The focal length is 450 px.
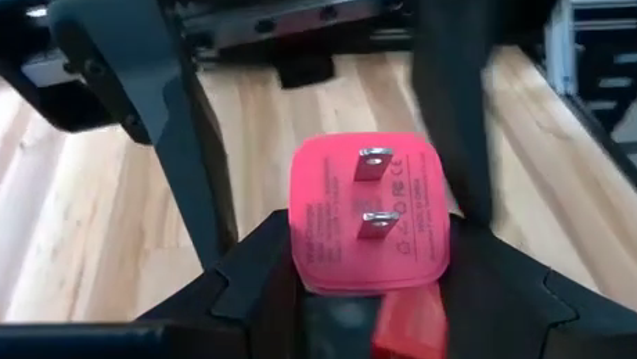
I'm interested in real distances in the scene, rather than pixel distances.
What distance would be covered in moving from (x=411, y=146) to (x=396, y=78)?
0.461m

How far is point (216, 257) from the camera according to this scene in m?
0.107

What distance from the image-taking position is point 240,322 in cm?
6.0

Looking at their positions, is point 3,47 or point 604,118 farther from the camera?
point 604,118

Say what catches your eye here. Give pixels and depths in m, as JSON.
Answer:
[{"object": "pink plug", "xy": [370, 215], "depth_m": 0.090}]

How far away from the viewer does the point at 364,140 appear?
0.106 m

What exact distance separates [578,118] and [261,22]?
18.97 inches

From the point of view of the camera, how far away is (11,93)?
506 millimetres

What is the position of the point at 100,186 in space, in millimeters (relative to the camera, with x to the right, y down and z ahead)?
(-202, 6, 420)

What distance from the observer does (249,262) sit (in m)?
0.079

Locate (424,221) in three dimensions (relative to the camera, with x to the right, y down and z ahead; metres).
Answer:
(0.023, 0.009, 0.099)

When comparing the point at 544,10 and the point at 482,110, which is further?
the point at 544,10

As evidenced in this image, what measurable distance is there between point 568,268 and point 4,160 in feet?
1.729

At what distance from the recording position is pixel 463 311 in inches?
3.36

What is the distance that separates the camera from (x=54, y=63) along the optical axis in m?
0.134

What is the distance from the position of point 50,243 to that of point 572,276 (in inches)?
17.08

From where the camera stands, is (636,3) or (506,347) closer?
(506,347)

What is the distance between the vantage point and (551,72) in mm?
546
